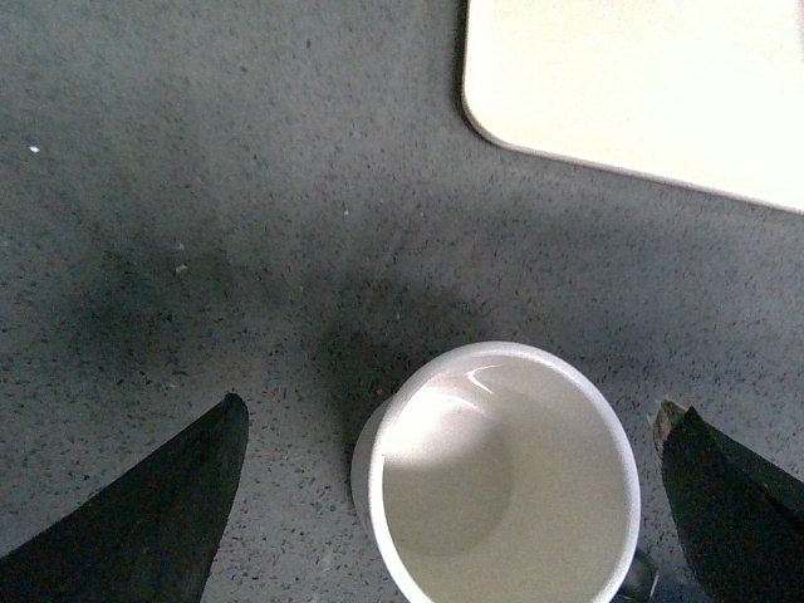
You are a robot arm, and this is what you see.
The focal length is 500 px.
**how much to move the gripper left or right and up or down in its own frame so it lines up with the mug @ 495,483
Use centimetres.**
right by 3.7 and down by 12.6

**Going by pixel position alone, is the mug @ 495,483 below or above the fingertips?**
below

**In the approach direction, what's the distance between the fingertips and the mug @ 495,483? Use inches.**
3.6

